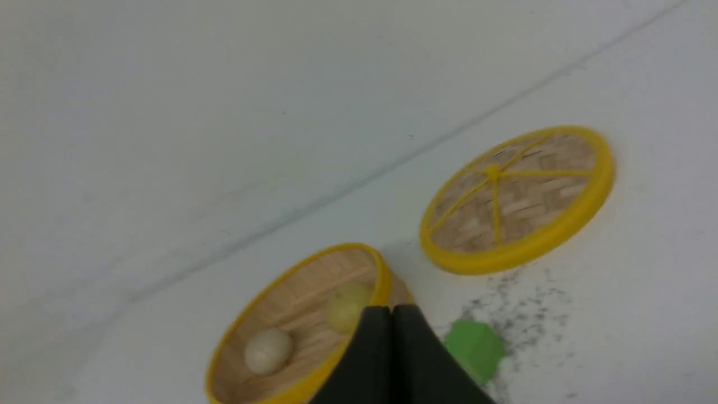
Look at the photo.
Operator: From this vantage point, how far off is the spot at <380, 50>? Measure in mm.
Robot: 751 millimeters.
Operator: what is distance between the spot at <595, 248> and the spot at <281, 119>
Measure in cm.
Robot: 54.0 centimeters.
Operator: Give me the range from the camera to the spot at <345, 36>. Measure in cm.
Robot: 74.2 centimeters.
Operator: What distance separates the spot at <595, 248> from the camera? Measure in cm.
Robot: 43.7 centimeters.
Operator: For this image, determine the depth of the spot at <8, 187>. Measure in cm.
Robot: 90.9 centimeters.
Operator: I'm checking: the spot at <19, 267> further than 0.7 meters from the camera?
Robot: Yep.
